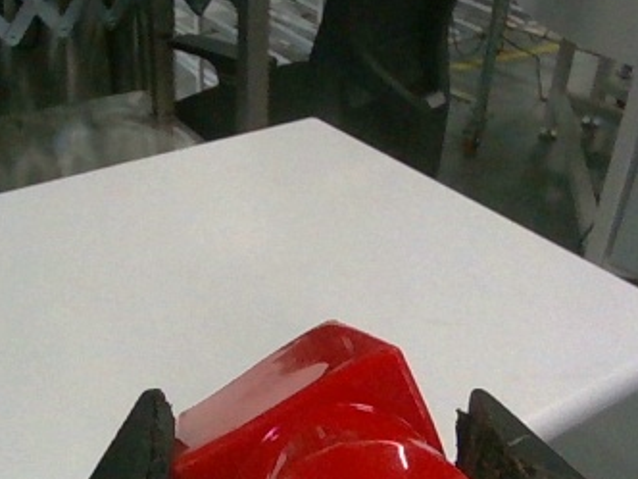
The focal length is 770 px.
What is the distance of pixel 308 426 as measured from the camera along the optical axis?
87mm

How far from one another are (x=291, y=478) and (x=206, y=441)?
14mm

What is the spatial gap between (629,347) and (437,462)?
54.1 cm

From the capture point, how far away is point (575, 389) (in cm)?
53.1

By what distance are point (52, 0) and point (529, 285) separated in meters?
1.359

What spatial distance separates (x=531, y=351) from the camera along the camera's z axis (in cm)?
56.5

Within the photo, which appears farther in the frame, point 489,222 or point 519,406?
point 489,222

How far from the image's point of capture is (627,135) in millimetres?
1682

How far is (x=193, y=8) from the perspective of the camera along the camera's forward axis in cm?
181.3

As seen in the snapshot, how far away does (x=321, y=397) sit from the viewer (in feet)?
0.296

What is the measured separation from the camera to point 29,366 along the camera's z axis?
1.674 feet

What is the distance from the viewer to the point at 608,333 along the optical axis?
0.588 metres

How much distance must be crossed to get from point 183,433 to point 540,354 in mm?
505

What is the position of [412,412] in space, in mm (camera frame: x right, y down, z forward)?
(11, 21, 92)

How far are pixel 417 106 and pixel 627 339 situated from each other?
0.964 m

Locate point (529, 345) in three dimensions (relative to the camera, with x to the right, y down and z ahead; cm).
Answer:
(14.9, 7.7, 57.2)

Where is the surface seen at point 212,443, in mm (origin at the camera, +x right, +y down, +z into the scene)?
(-12, 23, 85)

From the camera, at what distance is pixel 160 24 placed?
1.506 metres

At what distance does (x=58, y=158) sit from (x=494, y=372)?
128.9cm
